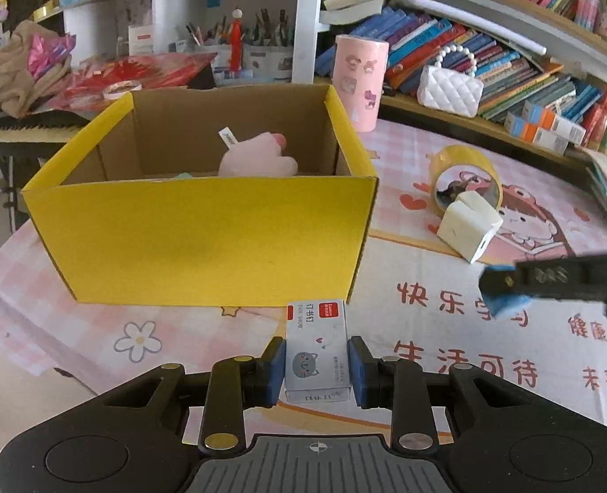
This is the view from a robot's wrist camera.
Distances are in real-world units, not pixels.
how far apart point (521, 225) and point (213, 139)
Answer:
roughly 41.5 cm
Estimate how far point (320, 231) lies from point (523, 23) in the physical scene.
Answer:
About 74.8 cm, straight-line.
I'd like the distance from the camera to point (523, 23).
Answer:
49.5 cm, roughly.
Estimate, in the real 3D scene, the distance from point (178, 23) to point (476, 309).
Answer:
Looks like 95.6 cm.
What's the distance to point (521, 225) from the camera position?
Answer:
Its depth is about 38.1 cm.
